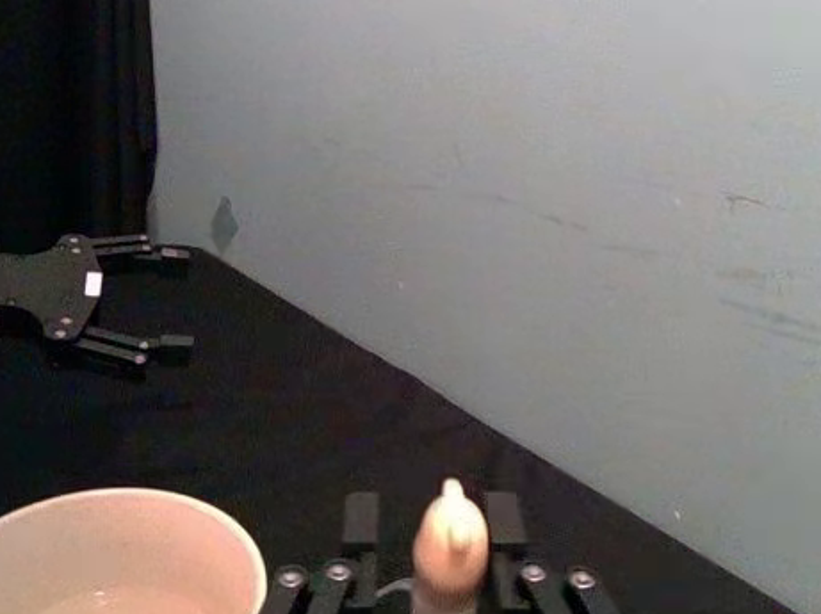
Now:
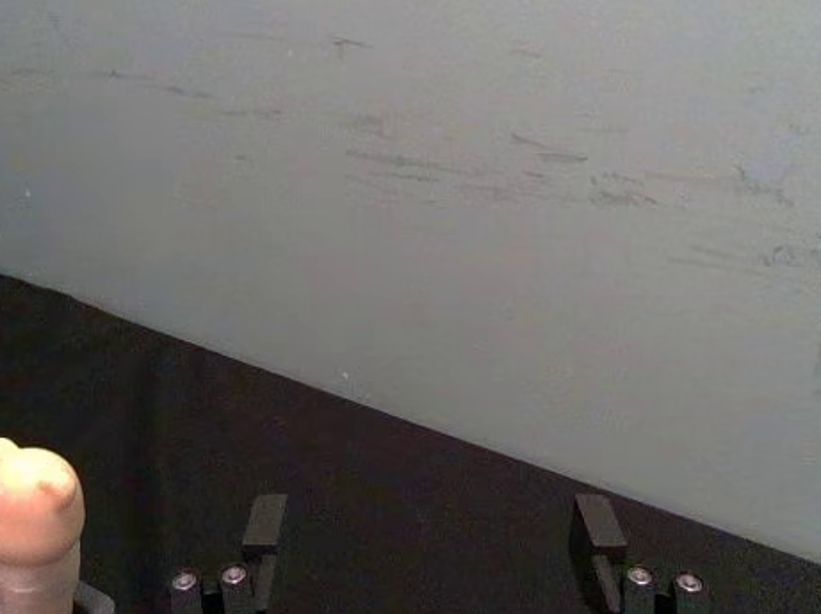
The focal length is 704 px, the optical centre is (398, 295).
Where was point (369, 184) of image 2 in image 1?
[741, 333]
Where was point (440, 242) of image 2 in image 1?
[814, 405]
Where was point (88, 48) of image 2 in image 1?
[482, 175]
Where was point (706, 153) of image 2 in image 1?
out of view
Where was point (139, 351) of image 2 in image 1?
[479, 444]
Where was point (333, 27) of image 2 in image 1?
[728, 183]
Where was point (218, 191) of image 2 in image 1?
[578, 313]
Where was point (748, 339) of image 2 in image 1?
out of view
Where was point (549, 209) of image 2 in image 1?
out of view
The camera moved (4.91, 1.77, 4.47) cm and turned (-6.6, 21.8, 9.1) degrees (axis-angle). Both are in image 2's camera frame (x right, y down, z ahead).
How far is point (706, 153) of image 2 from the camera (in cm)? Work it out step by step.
In image 1: out of view, so can't triangulate
Estimated depth ≈ 32.1 cm
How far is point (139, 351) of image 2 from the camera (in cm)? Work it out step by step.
In image 1: (479, 444)
Lens distortion: small
Without the rotation = (479, 444) rotated by (6.6, -21.8, -9.1) degrees = (225, 370)
Parallax in x = 225 - 139 = 86 px
Pixels from centre = 225 - 398 = -173 px
Depth = (focal length * move right - pixels from centre * move ahead) / parallax = (704 * 4.91 - (-173) * 4.47) / 86 = (3456.64 - (-773.31)) / 86 = 4229.95 / 86 = 49.2 cm
